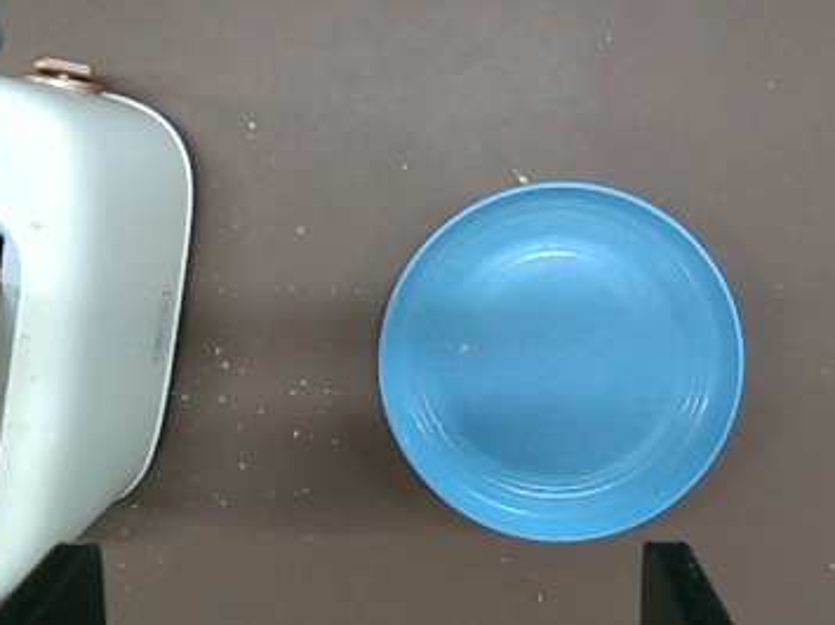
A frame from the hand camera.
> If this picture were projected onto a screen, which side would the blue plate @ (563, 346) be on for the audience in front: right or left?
right
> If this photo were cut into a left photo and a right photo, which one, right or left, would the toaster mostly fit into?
left
